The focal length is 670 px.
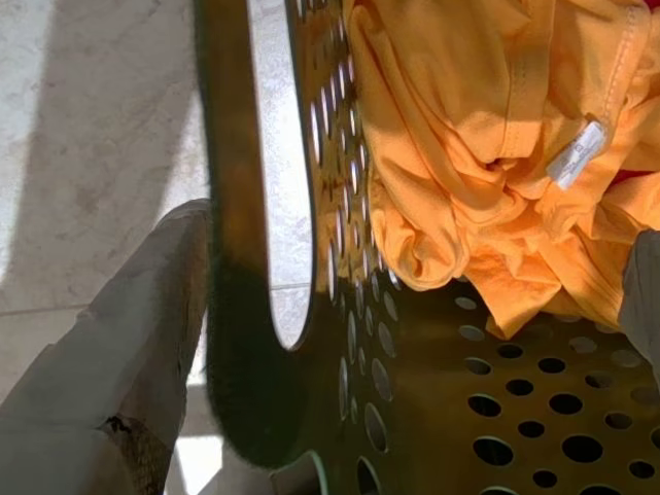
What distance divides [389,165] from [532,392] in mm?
126

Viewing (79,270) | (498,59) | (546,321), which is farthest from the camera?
(79,270)

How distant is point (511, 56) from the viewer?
0.27 meters

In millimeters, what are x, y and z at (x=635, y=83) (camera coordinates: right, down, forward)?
(130, -70, 280)

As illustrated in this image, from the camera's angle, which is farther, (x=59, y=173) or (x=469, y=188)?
(x=59, y=173)

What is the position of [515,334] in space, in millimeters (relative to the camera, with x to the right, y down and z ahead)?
(103, 49, 365)

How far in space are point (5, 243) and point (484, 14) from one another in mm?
414

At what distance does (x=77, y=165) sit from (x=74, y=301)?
4.56 inches

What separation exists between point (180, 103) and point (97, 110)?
0.06 m

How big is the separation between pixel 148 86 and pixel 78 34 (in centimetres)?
5.4

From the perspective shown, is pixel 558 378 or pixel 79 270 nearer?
pixel 558 378

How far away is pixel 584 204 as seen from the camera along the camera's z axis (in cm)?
29.7

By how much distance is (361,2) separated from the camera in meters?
0.27

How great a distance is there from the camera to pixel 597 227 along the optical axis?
343mm

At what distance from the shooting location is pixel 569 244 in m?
0.35

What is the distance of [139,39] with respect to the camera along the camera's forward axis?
17.80 inches

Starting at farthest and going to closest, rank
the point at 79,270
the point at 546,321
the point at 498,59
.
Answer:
the point at 79,270 > the point at 546,321 > the point at 498,59

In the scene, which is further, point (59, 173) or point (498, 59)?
point (59, 173)

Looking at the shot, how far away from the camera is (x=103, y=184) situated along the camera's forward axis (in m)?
0.49

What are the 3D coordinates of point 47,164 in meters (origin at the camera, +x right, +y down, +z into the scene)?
(-0.202, -0.060, 0.489)

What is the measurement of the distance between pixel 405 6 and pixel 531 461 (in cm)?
19.1

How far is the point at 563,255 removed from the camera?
35.4 centimetres

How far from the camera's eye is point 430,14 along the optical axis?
26.6cm
